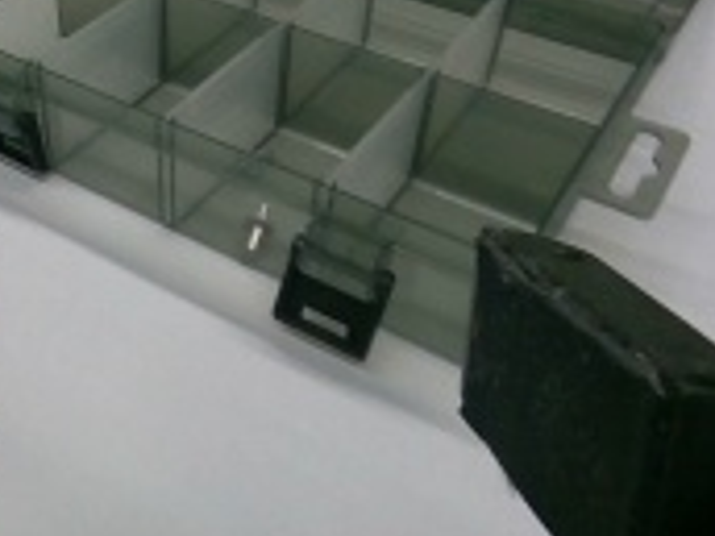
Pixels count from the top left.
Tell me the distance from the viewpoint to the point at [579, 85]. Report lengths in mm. The point at [579, 85] sits about 329 millimetres away.
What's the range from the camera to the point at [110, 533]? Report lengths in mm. 195 millimetres.
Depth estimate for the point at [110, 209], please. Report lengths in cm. Roughly 27.0 centimetres from the viewpoint.
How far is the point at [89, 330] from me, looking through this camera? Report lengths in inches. Maybe 9.3 inches.
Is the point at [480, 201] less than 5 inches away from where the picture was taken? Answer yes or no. No.
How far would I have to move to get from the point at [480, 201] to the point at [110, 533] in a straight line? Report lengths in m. Around 0.151 metres.
